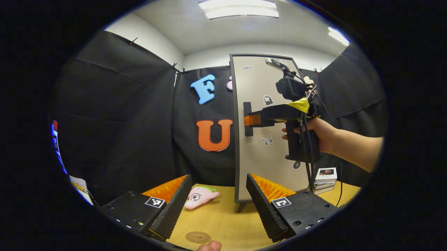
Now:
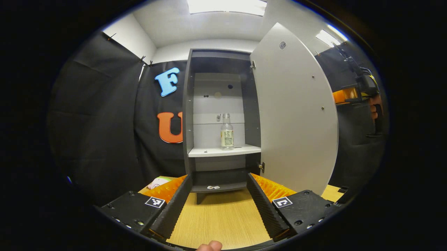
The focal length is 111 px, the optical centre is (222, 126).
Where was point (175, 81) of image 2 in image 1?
[212, 88]
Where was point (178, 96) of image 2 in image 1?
[216, 104]
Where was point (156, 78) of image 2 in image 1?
[192, 85]
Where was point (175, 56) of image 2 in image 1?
[207, 63]
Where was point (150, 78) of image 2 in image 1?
[185, 86]
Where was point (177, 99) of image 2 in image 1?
[216, 106]
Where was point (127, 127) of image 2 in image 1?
[164, 134]
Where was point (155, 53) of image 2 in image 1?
[184, 60]
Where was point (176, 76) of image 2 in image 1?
[212, 83]
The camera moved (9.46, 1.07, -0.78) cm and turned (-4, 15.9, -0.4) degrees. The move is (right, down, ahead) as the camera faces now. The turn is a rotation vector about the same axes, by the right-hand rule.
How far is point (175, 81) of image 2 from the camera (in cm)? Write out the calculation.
Match in image 1: (212, 88)
Lens distortion: too large to triangulate
Depth by eye ~ 92.9 cm
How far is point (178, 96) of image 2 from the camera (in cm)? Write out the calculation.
Match in image 1: (216, 104)
Lens distortion: too large to triangulate
Depth by eye ~ 91.4 cm
